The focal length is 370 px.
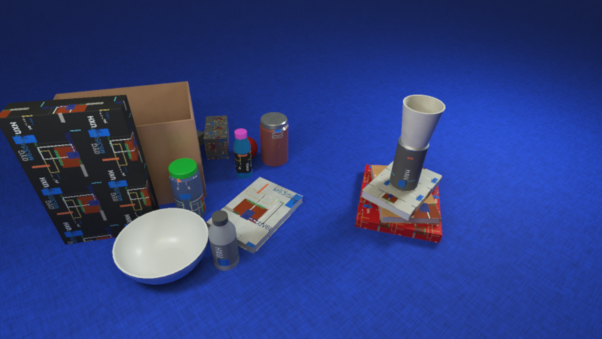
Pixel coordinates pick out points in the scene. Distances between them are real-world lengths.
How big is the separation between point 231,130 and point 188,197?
417 millimetres

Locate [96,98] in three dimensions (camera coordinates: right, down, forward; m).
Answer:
(-0.368, -0.127, 0.656)

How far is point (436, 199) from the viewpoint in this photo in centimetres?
88.8

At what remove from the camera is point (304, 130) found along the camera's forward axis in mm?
1172

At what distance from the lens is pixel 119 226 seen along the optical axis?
78.3cm

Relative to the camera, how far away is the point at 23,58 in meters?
1.588

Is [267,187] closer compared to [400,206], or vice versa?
[400,206]

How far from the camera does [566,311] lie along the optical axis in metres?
0.686

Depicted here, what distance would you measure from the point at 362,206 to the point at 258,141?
412 millimetres

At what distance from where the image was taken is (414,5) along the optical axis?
2481 mm

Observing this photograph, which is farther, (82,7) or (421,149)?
(82,7)

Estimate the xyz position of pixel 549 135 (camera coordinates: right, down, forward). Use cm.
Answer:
(80.7, -11.0, 118.6)

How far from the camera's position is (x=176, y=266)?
74.0 centimetres

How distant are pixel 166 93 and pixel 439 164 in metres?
0.770

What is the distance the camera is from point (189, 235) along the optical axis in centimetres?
78.3

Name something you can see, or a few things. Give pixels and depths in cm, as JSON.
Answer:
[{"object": "box", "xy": [82, 163], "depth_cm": 67.5}, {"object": "bottle", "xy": [242, 154], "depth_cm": 92.5}, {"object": "book", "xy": [398, 198], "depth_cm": 83.0}]

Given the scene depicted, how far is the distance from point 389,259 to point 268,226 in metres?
0.270
